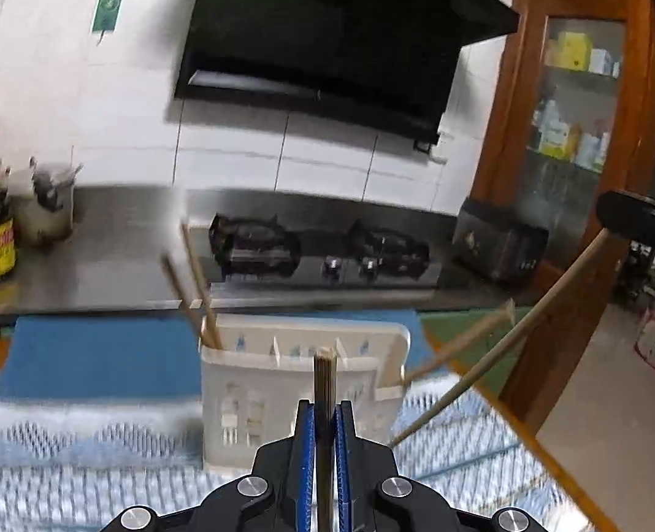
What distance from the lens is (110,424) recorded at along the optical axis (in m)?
0.338

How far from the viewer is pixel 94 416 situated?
0.341 m

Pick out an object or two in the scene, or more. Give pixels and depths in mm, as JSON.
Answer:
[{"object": "white utensil holder", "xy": [250, 405], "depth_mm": 295}, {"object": "blue patterned cloth", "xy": [78, 472], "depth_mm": 265}, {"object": "wooden chopstick", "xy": [325, 374], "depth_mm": 109}]

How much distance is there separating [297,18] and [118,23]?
51.8cm

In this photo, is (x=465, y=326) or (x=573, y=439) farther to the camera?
(x=573, y=439)

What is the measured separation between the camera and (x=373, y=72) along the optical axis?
1.094 m

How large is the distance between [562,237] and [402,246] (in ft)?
2.119

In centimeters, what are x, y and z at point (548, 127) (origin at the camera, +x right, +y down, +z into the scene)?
(86.6, -58.0, 124.9)

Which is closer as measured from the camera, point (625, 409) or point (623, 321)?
point (625, 409)

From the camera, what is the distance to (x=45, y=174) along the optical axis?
27.60 inches

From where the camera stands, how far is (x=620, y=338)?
3.198m

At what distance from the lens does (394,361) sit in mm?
368

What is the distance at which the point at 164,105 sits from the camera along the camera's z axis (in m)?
0.967

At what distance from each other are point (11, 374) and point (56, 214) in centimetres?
56.7

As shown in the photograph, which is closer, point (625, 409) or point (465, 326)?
point (465, 326)

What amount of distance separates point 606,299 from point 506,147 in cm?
73.8

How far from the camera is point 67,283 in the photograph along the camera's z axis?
2.084ft

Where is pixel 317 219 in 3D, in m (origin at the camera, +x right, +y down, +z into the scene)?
(-0.034, -0.158, 1.287)
